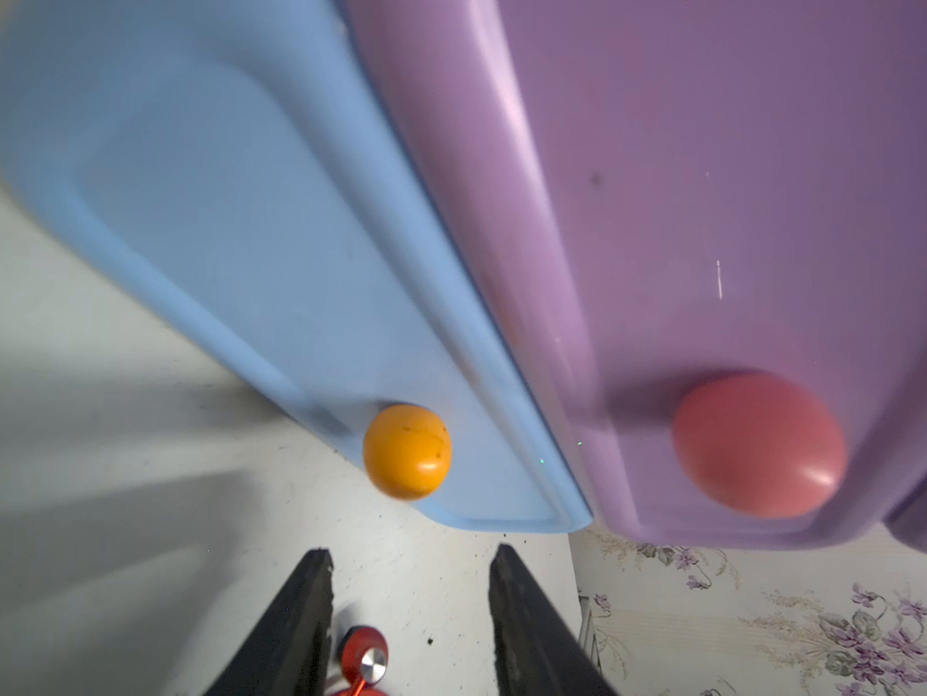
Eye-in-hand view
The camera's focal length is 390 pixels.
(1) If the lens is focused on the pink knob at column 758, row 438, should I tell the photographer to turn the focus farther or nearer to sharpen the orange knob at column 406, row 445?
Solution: farther
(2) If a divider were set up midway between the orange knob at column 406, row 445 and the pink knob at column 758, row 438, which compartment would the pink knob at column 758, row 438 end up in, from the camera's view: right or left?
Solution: right
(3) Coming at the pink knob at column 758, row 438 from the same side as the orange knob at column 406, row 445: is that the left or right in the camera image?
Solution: left
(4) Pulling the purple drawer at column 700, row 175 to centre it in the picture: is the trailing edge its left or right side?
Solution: right
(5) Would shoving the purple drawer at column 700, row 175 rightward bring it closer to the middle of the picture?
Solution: no
